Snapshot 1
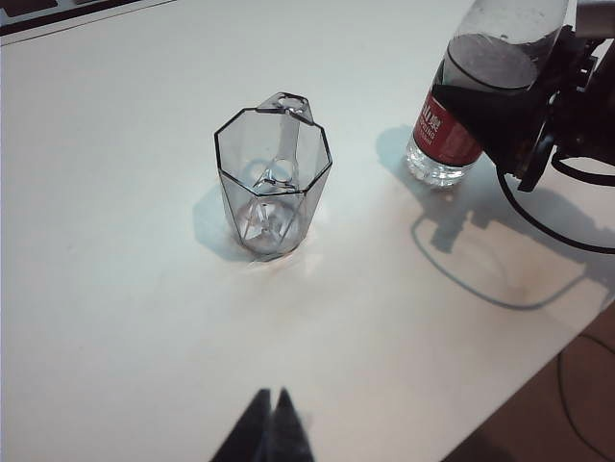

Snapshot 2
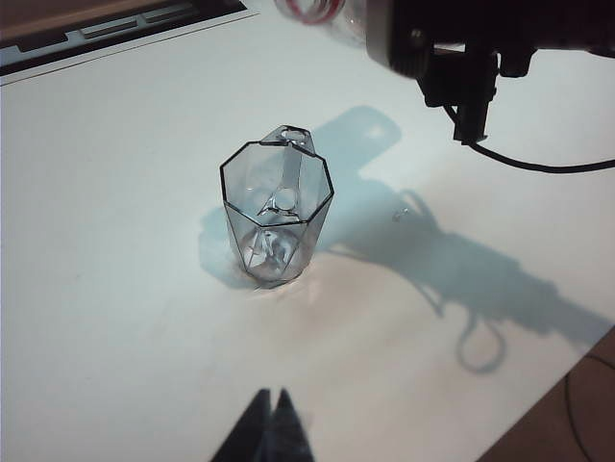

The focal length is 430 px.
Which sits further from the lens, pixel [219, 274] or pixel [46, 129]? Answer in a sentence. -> Of the two, pixel [46, 129] and pixel [219, 274], the farther is pixel [46, 129].
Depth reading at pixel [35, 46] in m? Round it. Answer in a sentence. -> The depth of pixel [35, 46] is 0.50 m.
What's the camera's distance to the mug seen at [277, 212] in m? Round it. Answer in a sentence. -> Seen from the camera, the mug seen at [277, 212] lies at a depth of 0.39 m.
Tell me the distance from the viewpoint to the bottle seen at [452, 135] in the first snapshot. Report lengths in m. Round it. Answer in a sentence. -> The depth of the bottle seen at [452, 135] in the first snapshot is 0.37 m.
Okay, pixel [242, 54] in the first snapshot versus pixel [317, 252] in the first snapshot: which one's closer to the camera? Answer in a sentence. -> Looking at pixel [242, 54] in the first snapshot and pixel [317, 252] in the first snapshot, the camera sits closer to pixel [317, 252] in the first snapshot.
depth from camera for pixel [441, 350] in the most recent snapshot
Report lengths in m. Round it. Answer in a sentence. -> In camera coordinates, pixel [441, 350] in the most recent snapshot has a depth of 0.36 m.
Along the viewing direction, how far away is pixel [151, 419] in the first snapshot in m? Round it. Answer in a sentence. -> The distance from the camera to pixel [151, 419] in the first snapshot comes out to 0.30 m.
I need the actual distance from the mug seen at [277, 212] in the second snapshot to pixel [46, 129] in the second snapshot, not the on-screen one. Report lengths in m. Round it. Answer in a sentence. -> Between the mug seen at [277, 212] in the second snapshot and pixel [46, 129] in the second snapshot, the distance is 0.25 m.
